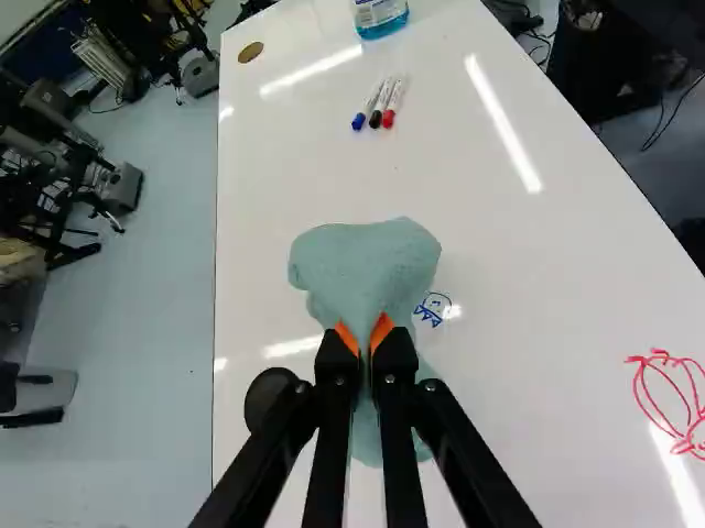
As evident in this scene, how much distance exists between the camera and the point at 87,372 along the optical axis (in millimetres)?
1511

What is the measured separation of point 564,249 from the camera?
0.308 meters

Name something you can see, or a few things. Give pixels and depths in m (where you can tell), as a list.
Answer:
- small blue drawing [431,308]: 0.328 m
- green towel [370,261]
- larger red drawing [672,400]

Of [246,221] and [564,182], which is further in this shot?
[246,221]

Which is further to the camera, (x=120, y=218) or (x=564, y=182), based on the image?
(x=120, y=218)

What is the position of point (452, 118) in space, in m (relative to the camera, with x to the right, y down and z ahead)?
(0.143, -0.250, 0.421)

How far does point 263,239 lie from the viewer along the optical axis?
0.446m

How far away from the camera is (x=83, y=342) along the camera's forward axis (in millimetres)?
1607

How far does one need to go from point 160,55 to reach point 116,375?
9.292 feet

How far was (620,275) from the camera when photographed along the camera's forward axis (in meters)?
0.282

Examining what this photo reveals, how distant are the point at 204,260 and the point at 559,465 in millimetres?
1735

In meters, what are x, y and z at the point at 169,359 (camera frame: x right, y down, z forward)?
(-1.015, 0.448, 1.373)

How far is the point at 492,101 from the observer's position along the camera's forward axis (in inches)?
16.13

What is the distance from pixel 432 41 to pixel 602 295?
0.532 meters

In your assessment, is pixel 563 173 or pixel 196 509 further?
pixel 196 509

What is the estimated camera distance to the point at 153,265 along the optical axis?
1659mm

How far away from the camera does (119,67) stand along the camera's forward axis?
8.032 ft

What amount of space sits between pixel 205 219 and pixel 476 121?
5.647 feet
